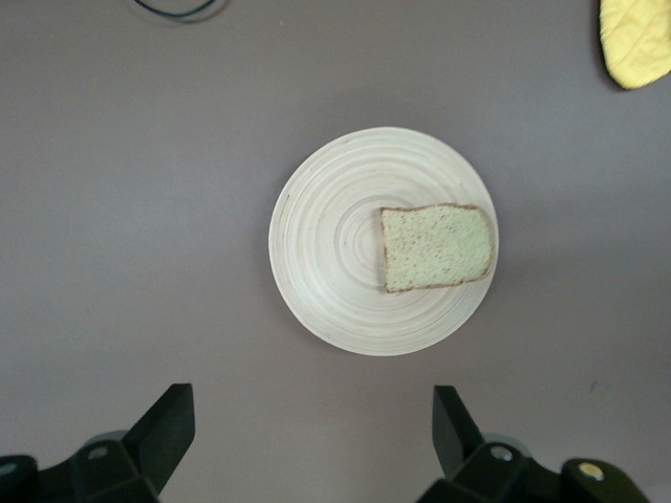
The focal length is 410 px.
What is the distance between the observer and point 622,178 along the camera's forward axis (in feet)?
1.846

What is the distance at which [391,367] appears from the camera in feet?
1.961

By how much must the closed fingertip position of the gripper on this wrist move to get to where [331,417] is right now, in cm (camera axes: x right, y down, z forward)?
(0.0, 17.8, 43.9)

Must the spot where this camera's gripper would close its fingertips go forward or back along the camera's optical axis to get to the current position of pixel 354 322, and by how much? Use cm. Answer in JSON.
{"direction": "forward", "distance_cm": 40.3}

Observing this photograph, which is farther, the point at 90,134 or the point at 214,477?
the point at 214,477

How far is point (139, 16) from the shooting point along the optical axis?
1.762ft

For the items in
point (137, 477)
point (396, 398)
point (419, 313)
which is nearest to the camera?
point (137, 477)

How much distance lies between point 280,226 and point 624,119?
0.493 metres

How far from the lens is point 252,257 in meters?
0.578

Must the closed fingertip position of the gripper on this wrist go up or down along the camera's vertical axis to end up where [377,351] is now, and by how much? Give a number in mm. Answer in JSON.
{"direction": "down", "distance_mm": 72}

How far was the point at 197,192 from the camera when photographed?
56.5cm

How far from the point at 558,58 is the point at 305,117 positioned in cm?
35.1

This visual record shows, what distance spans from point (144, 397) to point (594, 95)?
2.528 ft

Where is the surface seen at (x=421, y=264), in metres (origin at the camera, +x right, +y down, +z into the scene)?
(0.111, 0.011, 0.541)

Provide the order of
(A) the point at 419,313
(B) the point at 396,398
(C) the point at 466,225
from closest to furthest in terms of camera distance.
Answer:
(C) the point at 466,225, (A) the point at 419,313, (B) the point at 396,398

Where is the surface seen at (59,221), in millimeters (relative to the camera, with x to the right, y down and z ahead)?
(-394, -48, 567)

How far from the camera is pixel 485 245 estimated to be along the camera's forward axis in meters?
0.523

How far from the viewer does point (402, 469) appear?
61.2 centimetres

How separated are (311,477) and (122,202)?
489 millimetres

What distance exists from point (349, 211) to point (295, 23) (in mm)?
261

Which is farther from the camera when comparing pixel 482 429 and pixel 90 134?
pixel 482 429

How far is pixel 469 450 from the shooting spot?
11.2 cm

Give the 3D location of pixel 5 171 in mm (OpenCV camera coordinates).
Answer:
(-462, -118, 559)

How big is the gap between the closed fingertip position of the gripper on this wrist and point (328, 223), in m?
0.406

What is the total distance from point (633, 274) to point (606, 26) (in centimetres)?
33.8

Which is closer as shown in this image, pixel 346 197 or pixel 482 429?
pixel 346 197

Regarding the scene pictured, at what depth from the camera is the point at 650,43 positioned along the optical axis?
52.9 centimetres
